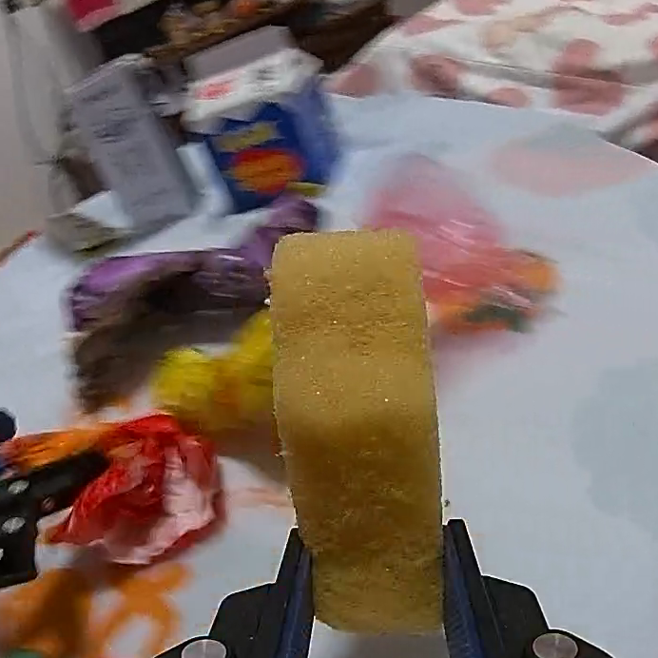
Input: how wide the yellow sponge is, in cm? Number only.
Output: 2.7
